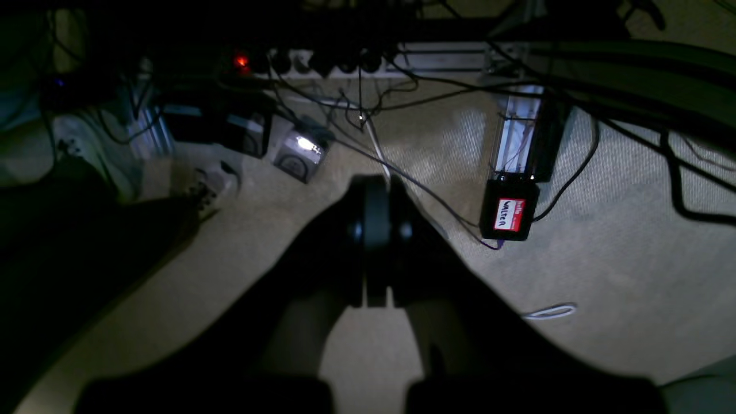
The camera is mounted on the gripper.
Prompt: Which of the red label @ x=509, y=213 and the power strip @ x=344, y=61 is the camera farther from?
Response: The red label, by depth.

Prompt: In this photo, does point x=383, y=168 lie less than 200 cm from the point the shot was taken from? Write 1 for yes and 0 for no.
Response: 1

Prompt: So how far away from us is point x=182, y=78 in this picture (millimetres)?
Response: Around 622 mm.

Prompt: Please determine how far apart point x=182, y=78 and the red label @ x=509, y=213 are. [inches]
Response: That's roughly 28.1 in.

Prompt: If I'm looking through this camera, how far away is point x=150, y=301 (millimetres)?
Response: Roughly 1044 mm from the viewpoint.

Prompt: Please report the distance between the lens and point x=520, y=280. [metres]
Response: It's about 0.838 m away.

